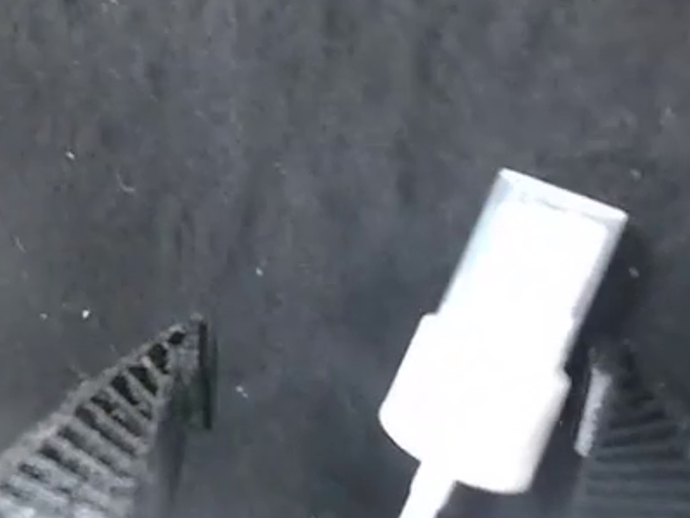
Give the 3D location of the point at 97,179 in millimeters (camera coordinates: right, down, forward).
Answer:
(-49, -16, 153)

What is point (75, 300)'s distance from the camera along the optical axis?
15.9 centimetres

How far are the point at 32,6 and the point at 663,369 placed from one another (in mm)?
133

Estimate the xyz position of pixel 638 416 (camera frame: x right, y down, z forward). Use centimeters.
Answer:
(3.6, 2.0, 10.3)

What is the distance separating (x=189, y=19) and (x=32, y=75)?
0.042 m

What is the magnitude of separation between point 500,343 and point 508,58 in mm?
42

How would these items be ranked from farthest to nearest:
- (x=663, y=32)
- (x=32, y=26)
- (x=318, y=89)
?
1. (x=32, y=26)
2. (x=318, y=89)
3. (x=663, y=32)

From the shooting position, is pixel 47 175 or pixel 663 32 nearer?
pixel 663 32

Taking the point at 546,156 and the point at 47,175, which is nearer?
the point at 546,156

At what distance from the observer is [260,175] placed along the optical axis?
5.36 inches

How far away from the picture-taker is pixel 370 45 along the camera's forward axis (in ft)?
0.409

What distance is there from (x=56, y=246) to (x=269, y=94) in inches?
2.36

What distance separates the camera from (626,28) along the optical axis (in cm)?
10.9

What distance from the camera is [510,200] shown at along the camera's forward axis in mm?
109

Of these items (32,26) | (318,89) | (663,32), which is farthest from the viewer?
(32,26)

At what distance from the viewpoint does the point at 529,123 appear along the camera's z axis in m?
0.116

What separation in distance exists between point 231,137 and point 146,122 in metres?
0.020

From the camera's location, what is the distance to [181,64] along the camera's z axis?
141 mm

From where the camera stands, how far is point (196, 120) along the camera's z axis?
14.1 cm

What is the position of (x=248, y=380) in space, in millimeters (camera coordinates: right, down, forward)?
(-17, 22, 142)

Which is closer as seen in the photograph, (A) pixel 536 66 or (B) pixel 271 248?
(A) pixel 536 66

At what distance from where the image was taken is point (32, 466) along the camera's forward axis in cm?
9.5

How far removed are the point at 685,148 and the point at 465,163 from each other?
0.029 metres
